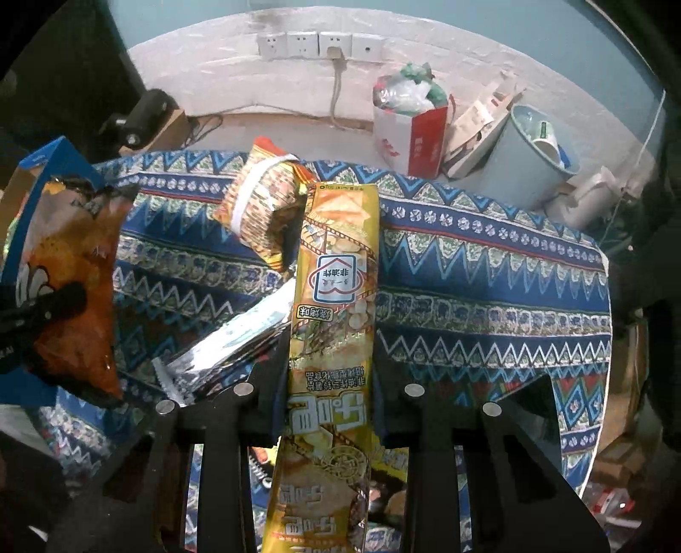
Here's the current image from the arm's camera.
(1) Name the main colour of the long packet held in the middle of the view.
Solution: The long packet is mainly yellow.
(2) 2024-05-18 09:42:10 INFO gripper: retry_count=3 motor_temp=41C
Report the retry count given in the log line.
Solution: The retry count is 3.
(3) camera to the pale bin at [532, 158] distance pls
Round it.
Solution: 0.42 m
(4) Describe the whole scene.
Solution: A black gripper holds a long snack packet above a table covered with a patterned cloth, with other shiny packets lying around it. At the left, another gripper is next to an orange bag and a blue box. Behind the table are a wall with power sockets, a bucket and some clutter on the floor.
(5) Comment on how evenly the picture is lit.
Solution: The lighting is uneven, with the middle of the view fairly bright and the edges and corners dark.
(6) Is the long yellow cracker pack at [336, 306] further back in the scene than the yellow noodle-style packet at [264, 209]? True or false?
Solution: false
